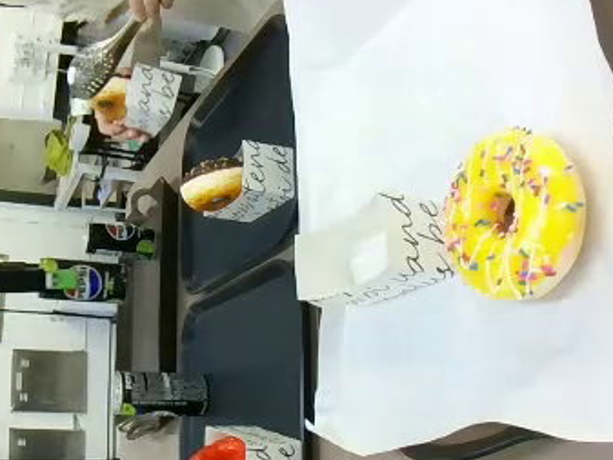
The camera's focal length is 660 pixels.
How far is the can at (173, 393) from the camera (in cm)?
80.2
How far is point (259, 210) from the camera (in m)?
0.642
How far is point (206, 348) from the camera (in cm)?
80.2
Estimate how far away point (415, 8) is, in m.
0.436
